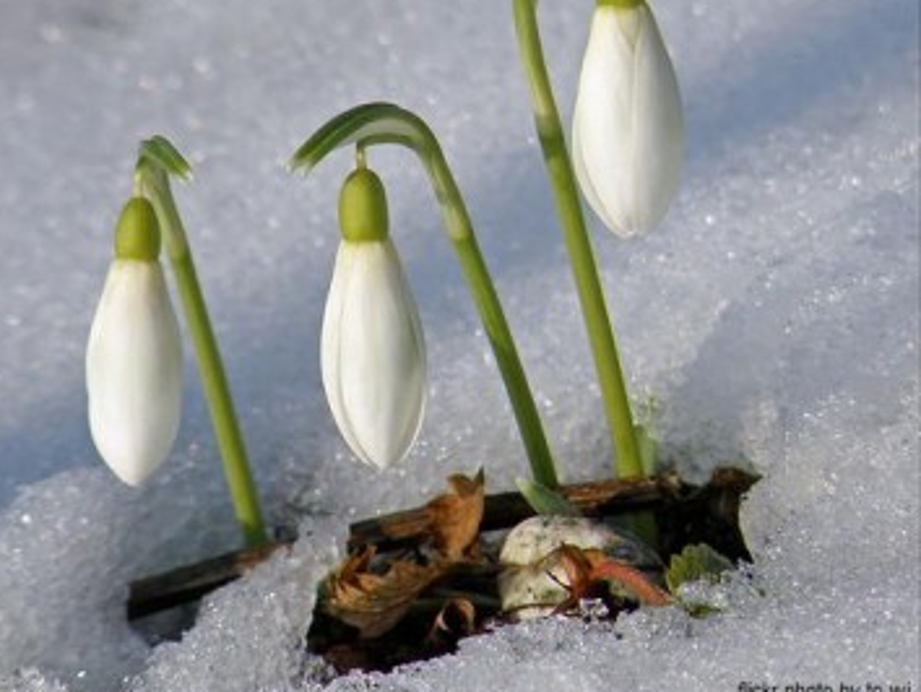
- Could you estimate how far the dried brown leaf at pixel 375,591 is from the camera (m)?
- 0.344 m
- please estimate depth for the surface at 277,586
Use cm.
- 35.0 cm
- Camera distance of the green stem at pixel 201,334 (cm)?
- 34.8 cm
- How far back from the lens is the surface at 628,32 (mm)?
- 322 mm
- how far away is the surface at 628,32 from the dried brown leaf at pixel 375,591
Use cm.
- 6.5 cm
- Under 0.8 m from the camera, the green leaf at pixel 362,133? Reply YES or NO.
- YES
